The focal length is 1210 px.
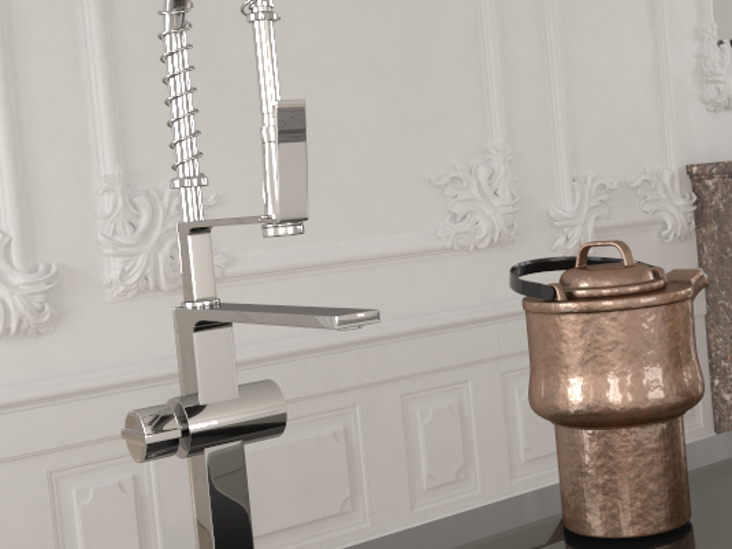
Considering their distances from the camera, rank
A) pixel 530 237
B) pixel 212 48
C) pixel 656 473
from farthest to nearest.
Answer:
pixel 530 237, pixel 212 48, pixel 656 473

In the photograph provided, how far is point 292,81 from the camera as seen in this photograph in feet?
12.6

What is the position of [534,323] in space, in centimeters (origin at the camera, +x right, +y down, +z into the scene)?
(16, 5, 116)

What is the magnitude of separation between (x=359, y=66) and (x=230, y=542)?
3038 mm

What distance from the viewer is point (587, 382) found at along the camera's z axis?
1115 millimetres

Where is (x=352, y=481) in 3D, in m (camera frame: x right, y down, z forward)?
(-0.04, 0.66, 3.95)

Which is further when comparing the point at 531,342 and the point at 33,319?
the point at 33,319

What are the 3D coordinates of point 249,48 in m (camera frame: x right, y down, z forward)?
(-0.35, -0.69, 3.75)

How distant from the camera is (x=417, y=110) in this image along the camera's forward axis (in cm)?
409

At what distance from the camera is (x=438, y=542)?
1198 mm

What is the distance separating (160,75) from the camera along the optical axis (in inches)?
141

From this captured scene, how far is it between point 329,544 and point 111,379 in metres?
0.91

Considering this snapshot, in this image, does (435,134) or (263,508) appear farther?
(435,134)

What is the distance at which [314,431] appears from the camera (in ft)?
12.7

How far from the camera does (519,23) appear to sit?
433 cm

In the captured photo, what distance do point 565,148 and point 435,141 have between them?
575 millimetres

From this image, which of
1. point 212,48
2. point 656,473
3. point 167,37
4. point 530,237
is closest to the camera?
point 167,37

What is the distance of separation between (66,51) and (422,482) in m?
1.79

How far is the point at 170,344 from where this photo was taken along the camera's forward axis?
361cm

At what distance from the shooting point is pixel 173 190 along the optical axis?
3.59m

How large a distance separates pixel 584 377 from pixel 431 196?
303 centimetres

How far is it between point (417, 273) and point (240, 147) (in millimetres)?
765
